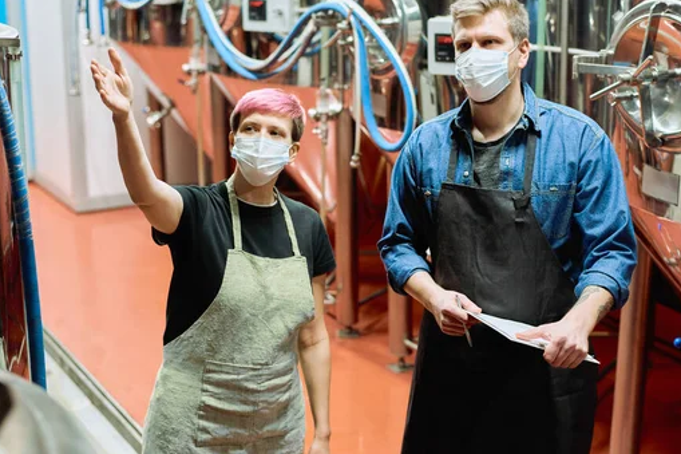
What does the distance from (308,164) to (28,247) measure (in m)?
2.60

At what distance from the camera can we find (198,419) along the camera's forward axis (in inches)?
66.2

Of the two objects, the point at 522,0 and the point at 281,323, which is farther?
the point at 522,0

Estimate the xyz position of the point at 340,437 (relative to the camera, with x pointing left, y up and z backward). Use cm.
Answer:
(0, -63, -316)

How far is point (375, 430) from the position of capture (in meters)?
3.21

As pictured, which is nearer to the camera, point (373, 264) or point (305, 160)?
point (305, 160)

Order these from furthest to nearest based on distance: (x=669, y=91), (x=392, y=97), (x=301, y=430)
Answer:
1. (x=392, y=97)
2. (x=669, y=91)
3. (x=301, y=430)

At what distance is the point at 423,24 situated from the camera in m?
3.18

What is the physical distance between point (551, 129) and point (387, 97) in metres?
1.59

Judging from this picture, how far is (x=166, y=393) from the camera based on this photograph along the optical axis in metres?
1.70

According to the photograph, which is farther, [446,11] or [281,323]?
[446,11]

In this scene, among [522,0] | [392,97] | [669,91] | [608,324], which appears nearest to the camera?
[669,91]

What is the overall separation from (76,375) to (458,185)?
209 centimetres

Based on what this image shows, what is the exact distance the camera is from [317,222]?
1.79m

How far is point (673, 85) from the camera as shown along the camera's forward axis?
219cm

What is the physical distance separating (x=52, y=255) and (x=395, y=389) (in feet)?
6.72

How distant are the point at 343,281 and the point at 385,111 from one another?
79cm

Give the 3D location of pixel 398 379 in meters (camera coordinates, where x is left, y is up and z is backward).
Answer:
(-0.20, -0.52, -3.60)

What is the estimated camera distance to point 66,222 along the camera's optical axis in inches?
214

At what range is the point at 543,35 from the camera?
2.71 metres

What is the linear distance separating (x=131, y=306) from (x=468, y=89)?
2.55 meters

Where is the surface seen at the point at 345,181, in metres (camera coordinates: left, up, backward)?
(-0.02, 0.17, -3.86)

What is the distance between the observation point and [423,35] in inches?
125
